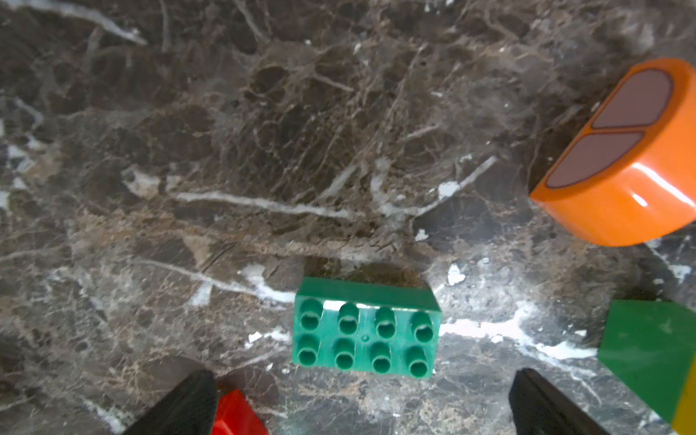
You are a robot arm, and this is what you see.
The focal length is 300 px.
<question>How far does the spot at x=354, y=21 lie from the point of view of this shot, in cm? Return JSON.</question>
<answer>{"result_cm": 12.0}</answer>
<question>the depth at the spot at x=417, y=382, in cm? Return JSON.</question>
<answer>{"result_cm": 15.5}</answer>
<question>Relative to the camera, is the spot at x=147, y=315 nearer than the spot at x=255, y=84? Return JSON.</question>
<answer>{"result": false}</answer>
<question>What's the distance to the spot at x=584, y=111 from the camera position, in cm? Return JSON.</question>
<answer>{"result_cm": 12.2}</answer>
